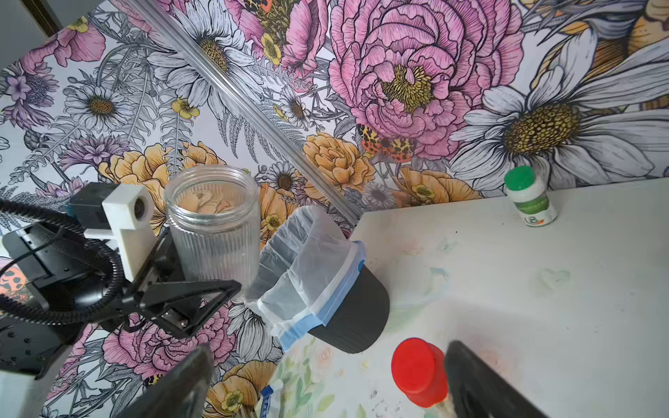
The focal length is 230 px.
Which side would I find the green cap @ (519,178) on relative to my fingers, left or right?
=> My answer: right.
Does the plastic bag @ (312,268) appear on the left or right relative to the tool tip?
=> I'm going with left.
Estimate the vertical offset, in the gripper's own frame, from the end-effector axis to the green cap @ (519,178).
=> Move the gripper 2.8 centimetres down.
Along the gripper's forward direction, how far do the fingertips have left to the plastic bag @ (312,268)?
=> About 25.4 centimetres, forward only.
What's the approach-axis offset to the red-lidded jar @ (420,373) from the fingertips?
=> 11.9 centimetres from the fingertips.
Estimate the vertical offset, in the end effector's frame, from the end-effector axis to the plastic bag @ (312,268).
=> It's 15.9 centimetres down.
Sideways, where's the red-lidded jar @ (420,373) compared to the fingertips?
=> Looks like 11.3 centimetres to the right.
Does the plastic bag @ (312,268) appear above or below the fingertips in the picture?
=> The plastic bag @ (312,268) appears above the fingertips in the picture.
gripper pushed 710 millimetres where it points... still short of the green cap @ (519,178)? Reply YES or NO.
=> NO
